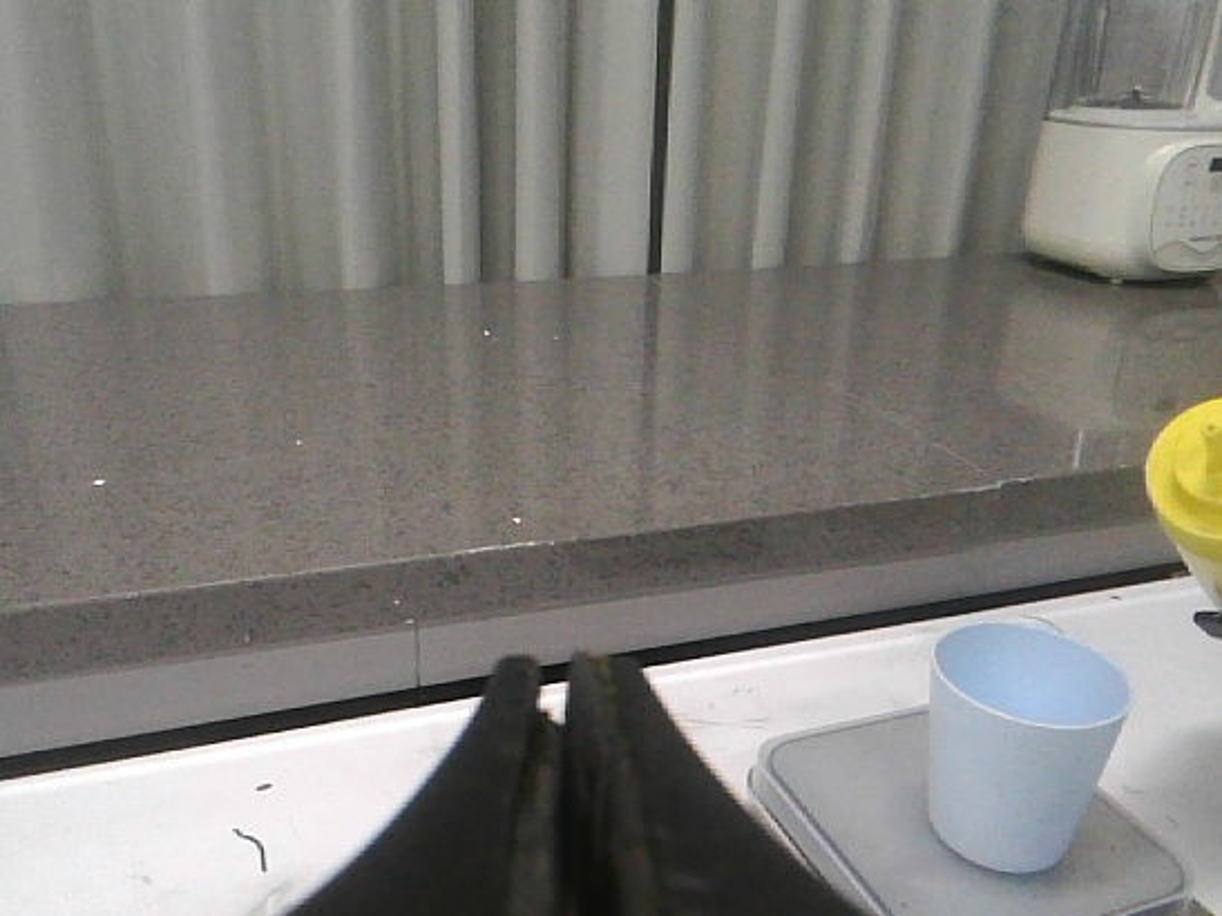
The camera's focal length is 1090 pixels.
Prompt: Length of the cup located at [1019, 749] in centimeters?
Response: 10.3

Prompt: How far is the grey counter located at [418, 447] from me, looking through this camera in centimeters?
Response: 73.8

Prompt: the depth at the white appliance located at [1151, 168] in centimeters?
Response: 114.9

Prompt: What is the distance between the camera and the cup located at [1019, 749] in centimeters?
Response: 42.1

